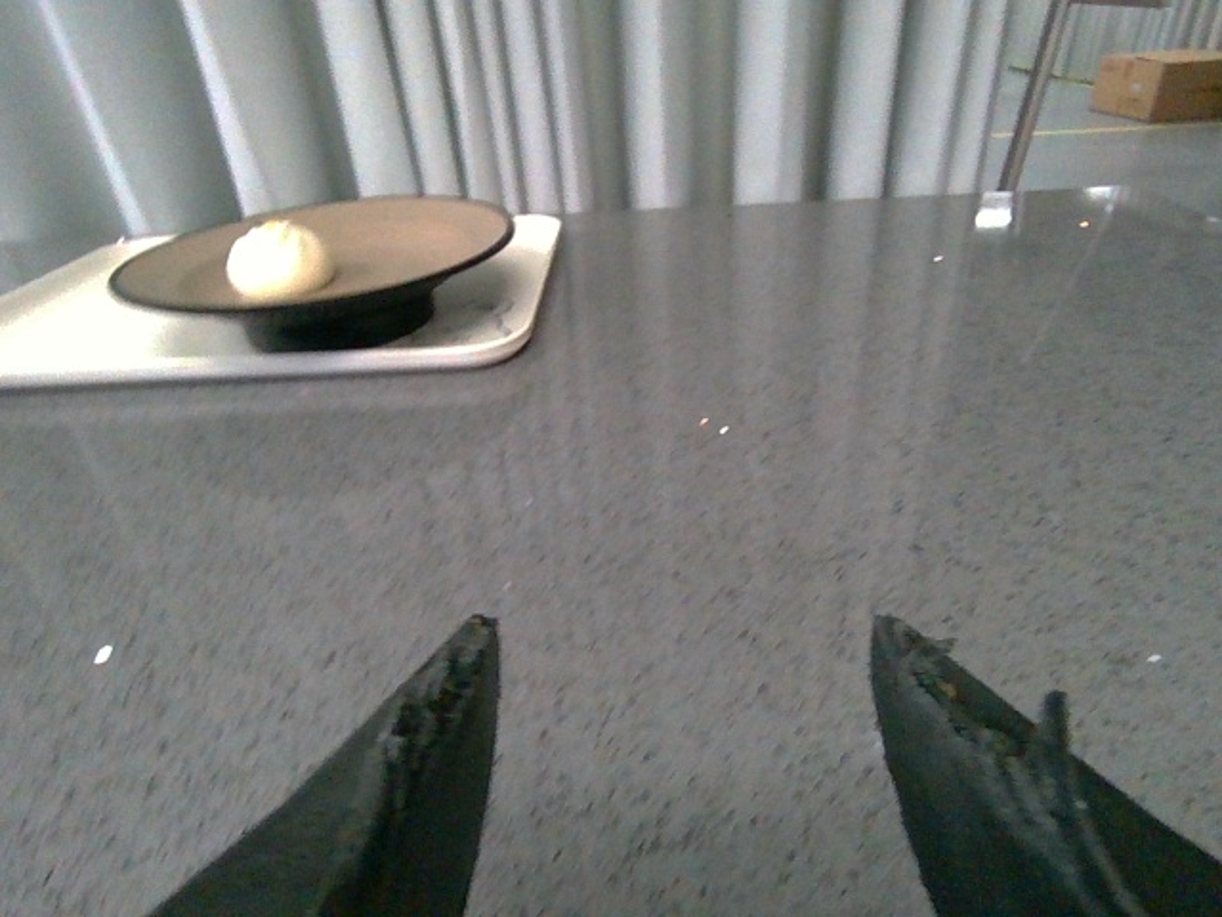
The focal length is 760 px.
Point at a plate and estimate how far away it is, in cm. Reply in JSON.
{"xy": [392, 247], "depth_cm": 50.7}
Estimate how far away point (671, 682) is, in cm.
21.6
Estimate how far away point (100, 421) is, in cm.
38.6
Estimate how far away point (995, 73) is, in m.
0.622
